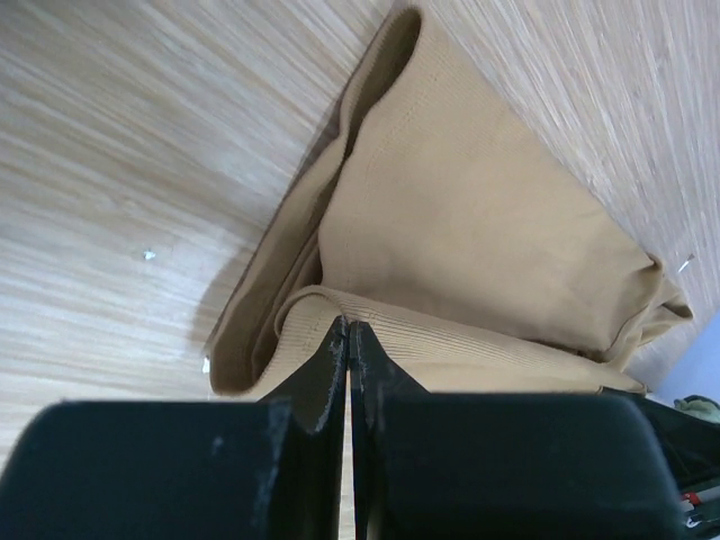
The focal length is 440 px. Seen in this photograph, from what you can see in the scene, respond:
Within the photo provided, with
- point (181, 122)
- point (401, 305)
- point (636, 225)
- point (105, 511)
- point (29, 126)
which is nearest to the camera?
point (105, 511)

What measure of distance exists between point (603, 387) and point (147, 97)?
395 millimetres

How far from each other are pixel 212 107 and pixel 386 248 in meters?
0.100

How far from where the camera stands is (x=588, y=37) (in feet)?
0.739

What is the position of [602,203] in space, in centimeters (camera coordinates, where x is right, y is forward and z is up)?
(17.5, 31.7, 5.0)

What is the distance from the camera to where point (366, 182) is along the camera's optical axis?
0.614ft

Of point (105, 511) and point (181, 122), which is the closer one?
point (105, 511)

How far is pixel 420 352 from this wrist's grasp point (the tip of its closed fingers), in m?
0.055

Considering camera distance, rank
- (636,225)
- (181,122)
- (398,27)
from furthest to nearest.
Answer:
1. (636,225)
2. (398,27)
3. (181,122)

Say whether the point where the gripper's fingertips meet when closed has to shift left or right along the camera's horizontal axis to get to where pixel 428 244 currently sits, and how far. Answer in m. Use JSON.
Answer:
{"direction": "right", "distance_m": 0.038}

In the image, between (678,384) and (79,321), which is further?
(678,384)

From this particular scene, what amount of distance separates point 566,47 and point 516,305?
158 mm

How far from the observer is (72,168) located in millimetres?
129

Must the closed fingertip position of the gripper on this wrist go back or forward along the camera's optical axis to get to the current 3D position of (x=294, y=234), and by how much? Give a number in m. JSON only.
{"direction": "forward", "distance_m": 0.032}

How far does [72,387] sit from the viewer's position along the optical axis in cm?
16.1

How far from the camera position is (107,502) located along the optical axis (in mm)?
29

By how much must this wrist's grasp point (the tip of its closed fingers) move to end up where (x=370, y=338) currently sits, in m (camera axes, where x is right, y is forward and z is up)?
(0.006, -0.028, 0.000)

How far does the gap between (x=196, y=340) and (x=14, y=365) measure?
0.060 meters

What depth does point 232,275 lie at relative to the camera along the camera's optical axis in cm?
17.6

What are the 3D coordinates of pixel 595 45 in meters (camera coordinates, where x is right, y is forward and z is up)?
(0.124, 0.232, 0.120)

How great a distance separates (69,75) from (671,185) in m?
0.425

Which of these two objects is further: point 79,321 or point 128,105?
point 79,321

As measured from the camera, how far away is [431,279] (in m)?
0.240

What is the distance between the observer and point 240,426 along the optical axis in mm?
32

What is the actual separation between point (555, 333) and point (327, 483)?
332mm

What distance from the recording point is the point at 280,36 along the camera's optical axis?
143mm

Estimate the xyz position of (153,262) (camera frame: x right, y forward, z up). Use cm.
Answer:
(-7.4, 15.6, 0.3)
